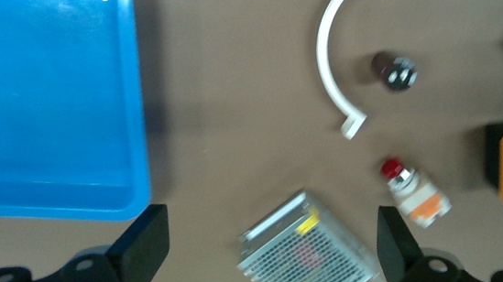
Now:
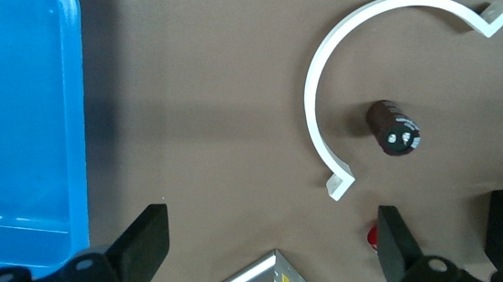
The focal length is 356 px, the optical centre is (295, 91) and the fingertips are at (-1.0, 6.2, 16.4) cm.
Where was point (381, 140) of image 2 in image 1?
[385, 84]
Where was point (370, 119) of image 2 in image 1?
[374, 67]
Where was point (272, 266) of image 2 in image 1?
[301, 203]
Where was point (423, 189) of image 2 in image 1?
[426, 126]
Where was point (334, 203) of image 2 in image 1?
[350, 143]
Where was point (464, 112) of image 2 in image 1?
[455, 55]
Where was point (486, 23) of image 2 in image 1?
out of view
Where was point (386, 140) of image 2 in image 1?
[387, 82]
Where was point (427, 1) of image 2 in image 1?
out of view
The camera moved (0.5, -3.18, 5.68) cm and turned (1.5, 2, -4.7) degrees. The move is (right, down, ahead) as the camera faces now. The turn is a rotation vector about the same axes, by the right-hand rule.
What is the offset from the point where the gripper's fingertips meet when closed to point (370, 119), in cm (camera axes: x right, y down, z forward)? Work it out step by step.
Match in image 1: (374, 67)
Lens distortion: small
Corrected for the turn = (374, 67) rotated by (-1.5, -2, 4.7) degrees = (362, 82)
Disparity in y = 82 - 119 = -37 px
Pixels from centre = 82 - 91 = -9 px
Depth = (focal length · move down - pixels from centre · move ahead) / disparity = (356 · (-3.18) - (-9) · 5.68) / (-37) = (-1132.08 - (-51.12)) / (-37) = -1080.96 / (-37) = 29.2 cm
Right of the camera = (x - centre x) · depth / focal length = (370 - 295) · 29.2 / 356 = 6.2 cm
Down from the camera = (y - centre y) · depth / focal length = (119 - 91) · 29.2 / 356 = 2.3 cm
Offset = (right, down, depth) - fingertips = (6.2, 2.3, 29.2) - (-1.0, 6.2, 16.4) = (7.2, -3.9, 12.8) cm
Between the fingers? no
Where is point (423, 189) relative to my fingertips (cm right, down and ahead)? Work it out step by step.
Match in image 1: (426, 126)
Lens distortion: small
Corrected for the turn = (426, 126) rotated by (-1.5, -2, 4.7) degrees = (409, 145)
Disparity in y = 145 - 189 = -44 px
Pixels from centre = 145 - 91 = 54 px
Depth = (focal length · move down - pixels from centre · move ahead) / disparity = (356 · (-3.18) - 54 · 5.68) / (-44) = (-1132.08 - 306.72) / (-44) = -1438.8 / (-44) = 32.7 cm
Right of the camera ≈ 11.9 cm
Down from the camera ≈ 9.1 cm
Offset = (right, down, depth) - fingertips = (11.9, 9.1, 32.7) - (-1.0, 6.2, 16.4) = (12.9, 2.9, 16.3) cm
Between the fingers? no
